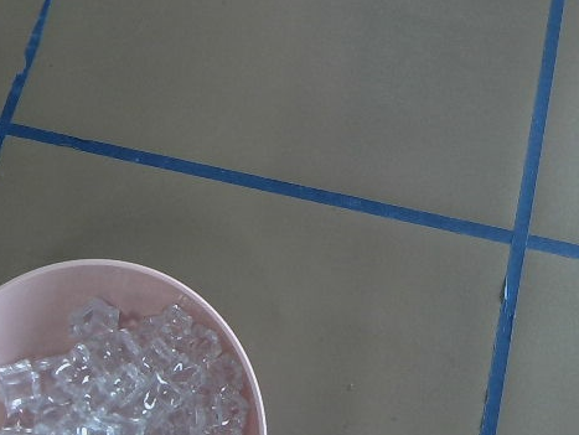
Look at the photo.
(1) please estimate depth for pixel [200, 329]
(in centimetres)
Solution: About 37.5 cm.
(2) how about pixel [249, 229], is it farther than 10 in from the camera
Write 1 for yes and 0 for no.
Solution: 1
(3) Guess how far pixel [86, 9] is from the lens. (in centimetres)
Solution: About 47.0 cm.
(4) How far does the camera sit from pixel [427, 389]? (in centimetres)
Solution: About 39.2 cm.
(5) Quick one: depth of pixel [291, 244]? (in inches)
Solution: About 16.5 in.
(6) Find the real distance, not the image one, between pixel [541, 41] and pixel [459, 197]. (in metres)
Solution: About 0.141 m.
